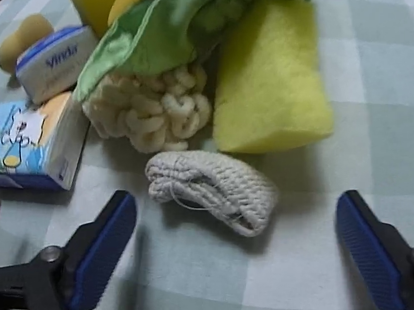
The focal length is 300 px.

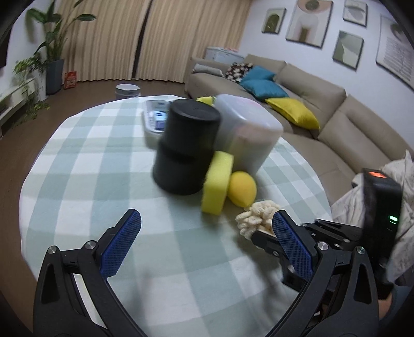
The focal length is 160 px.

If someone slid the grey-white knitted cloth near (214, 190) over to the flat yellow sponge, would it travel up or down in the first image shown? Up.
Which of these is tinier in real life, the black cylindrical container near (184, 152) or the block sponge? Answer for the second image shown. The block sponge.
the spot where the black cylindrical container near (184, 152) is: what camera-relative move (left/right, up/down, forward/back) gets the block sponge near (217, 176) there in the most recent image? 3.8 centimetres to the left, 2.8 centimetres up, 1.0 centimetres forward.
